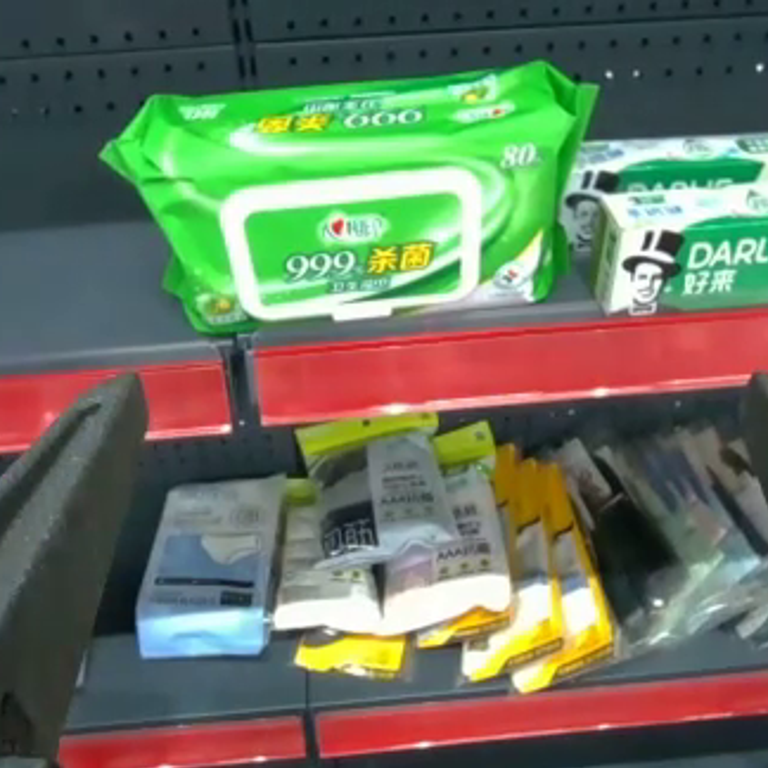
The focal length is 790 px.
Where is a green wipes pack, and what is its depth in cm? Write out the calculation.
Position in the image: (352, 200)
Edges: (155, 217), (564, 182)
Apparent span = sqrt((564 - 155)^2 + (217 - 182)^2) = 410 px
Actual span ≈ 18.2 cm
Depth = focal length * actual span / apparent span = 790 * 18.2 / 410 = 35.1 cm
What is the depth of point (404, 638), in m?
0.728
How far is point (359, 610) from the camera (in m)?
0.724
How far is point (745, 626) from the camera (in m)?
0.744
